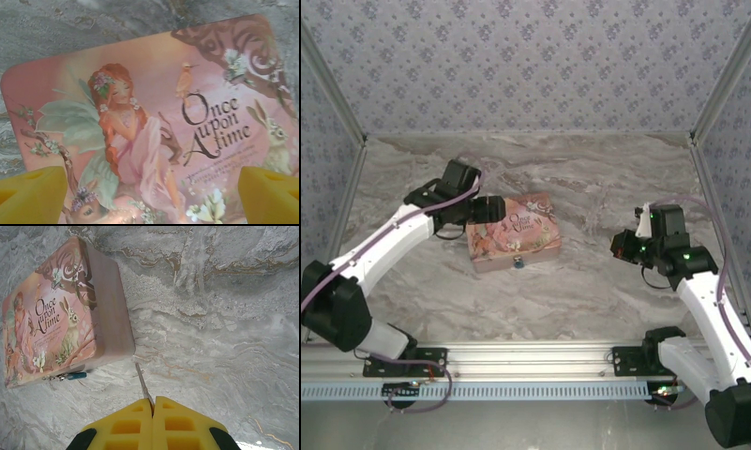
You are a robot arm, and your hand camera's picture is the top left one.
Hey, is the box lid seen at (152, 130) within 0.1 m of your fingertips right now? yes
